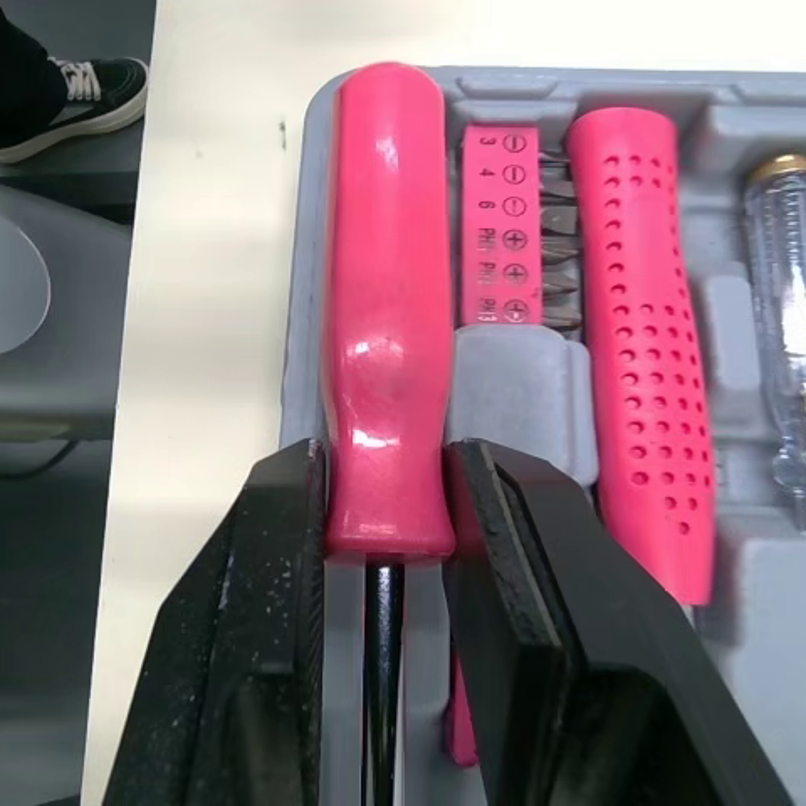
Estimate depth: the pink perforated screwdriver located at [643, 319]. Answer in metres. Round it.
I'd say 0.12 metres.
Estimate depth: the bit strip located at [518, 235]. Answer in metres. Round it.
I'd say 0.13 metres.
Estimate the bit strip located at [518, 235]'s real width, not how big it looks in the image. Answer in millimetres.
Around 16 millimetres, I'd say.
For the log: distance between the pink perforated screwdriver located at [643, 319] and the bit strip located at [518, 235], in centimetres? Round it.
Around 3 centimetres, point to point.
